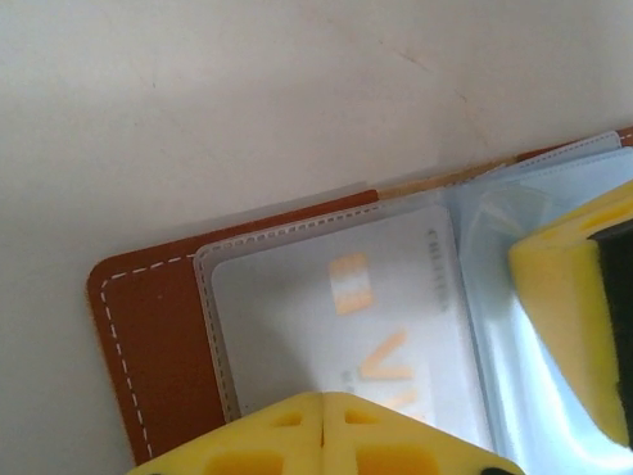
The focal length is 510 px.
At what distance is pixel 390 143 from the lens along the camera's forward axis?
0.109 meters

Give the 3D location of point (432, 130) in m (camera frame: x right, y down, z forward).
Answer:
(0.026, -0.024, 0.114)

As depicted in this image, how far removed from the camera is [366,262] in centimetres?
10.3

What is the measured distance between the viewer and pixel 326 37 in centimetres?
10.1

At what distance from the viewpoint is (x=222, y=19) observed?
0.091 m

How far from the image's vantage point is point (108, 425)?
3.33 inches

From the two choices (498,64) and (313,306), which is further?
(498,64)

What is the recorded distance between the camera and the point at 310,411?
3.23 inches

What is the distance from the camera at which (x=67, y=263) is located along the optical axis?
8.1 cm

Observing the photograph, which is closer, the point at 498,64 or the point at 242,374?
the point at 242,374

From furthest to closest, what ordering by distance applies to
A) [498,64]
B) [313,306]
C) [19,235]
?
[498,64]
[313,306]
[19,235]

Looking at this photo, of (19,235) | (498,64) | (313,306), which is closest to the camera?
(19,235)

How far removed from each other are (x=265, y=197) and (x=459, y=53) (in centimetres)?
5.9

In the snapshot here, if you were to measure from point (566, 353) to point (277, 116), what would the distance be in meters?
0.069

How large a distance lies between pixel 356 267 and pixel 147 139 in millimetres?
46

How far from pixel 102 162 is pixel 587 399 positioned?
9.0 cm

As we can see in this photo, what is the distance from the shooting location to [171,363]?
8.8cm

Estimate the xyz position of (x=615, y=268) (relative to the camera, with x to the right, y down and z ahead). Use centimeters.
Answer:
(4.3, 0.5, 7.2)

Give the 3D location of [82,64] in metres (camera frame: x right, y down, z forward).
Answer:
(-0.038, -0.028, 0.081)

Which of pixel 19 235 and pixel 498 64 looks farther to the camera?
pixel 498 64

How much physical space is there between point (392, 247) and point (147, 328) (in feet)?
0.165

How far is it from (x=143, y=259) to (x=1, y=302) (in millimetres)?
22

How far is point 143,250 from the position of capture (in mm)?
86
